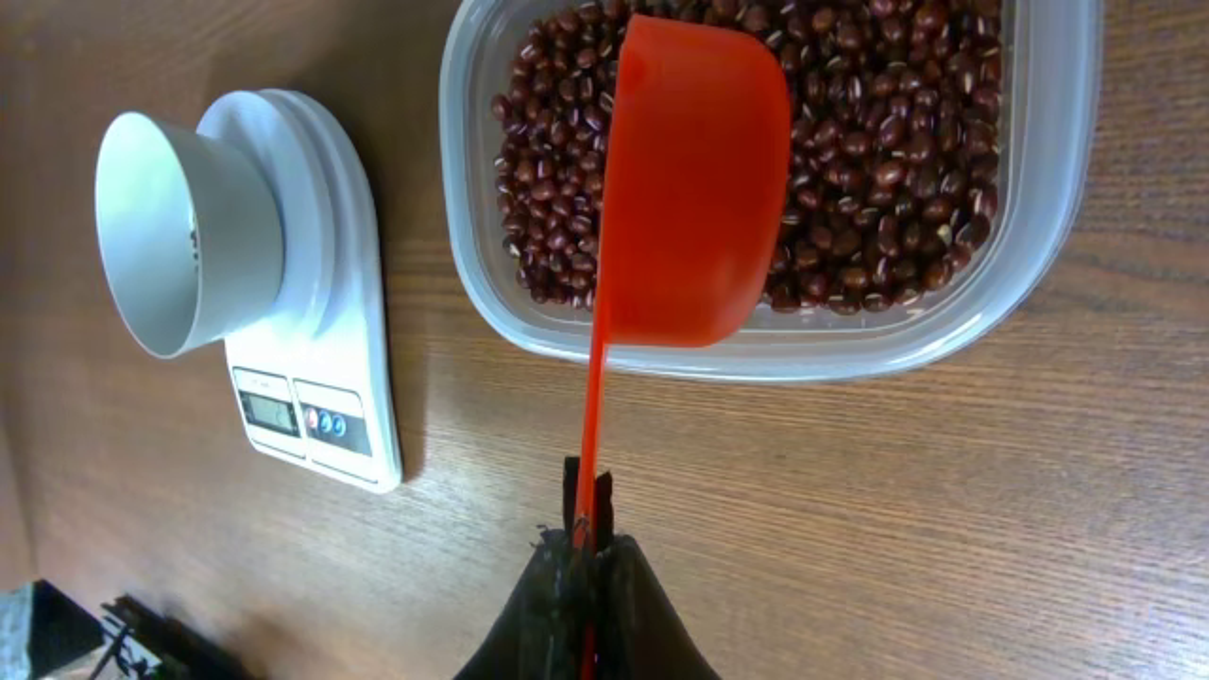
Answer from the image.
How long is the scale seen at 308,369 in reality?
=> 227 mm
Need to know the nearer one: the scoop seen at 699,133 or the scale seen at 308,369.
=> the scoop
